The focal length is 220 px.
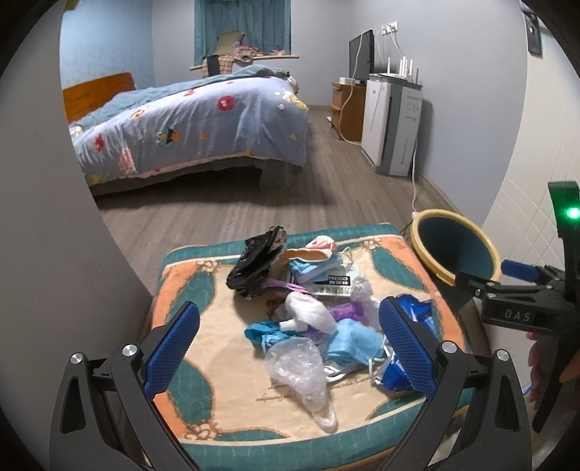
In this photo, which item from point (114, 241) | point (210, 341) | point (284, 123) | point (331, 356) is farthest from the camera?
point (284, 123)

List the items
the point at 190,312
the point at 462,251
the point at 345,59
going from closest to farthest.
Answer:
the point at 190,312
the point at 462,251
the point at 345,59

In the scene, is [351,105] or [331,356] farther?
[351,105]

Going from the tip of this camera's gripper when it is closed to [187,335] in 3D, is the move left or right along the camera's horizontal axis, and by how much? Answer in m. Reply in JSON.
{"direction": "left", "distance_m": 0.051}

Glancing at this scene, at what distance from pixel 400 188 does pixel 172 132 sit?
121.5cm

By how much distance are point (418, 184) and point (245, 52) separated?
3038mm

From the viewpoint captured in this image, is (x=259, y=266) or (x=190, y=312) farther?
(x=259, y=266)

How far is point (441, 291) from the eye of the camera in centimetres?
36.7

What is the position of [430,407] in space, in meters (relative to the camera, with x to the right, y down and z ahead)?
(0.040, 0.048, 0.041)

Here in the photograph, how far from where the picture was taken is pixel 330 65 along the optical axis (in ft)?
8.103

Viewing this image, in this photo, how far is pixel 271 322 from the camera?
0.307m

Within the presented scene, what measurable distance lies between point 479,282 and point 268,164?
95.3 cm

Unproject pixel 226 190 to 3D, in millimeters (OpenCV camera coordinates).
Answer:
(-327, -251, 1090)

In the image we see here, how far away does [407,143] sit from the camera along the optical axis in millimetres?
1091

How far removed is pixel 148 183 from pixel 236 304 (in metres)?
1.049

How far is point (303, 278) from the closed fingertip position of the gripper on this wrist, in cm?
22.1

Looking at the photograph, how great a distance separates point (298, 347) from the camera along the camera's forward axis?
25.6 cm

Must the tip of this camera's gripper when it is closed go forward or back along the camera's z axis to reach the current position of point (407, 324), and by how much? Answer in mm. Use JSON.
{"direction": "back", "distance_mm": 45}

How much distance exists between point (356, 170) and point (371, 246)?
97.7 cm

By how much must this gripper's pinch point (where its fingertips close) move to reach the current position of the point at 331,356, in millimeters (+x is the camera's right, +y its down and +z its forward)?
(52, 115, 125)

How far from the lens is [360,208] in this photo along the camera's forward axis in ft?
3.160

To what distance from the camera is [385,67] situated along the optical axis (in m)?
1.131

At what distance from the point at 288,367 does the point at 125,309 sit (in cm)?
40.9

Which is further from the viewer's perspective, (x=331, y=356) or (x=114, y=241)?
(x=114, y=241)

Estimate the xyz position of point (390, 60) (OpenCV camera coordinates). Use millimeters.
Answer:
(699, -1246, 1065)

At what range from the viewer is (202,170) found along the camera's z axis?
0.985 metres

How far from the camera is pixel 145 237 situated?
32.70 inches
